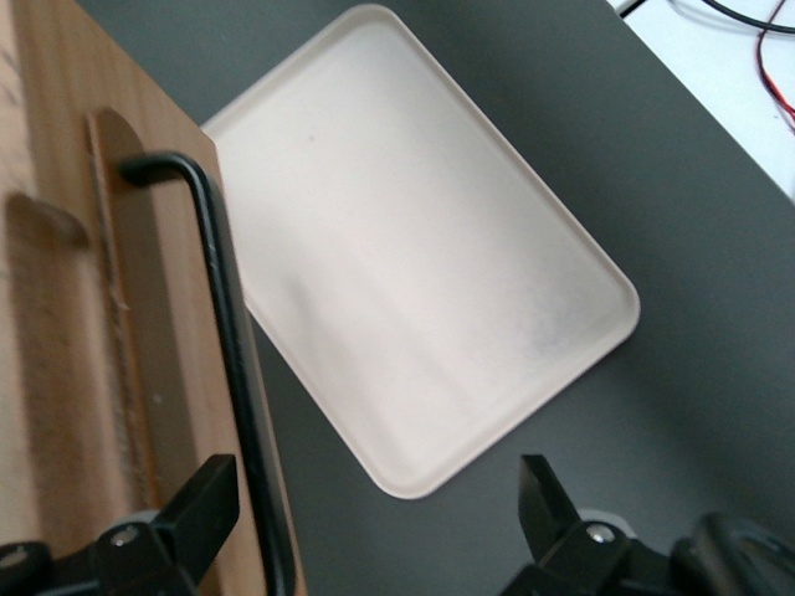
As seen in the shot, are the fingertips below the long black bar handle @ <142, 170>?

yes

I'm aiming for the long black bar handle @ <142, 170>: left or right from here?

left

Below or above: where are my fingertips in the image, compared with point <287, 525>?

above

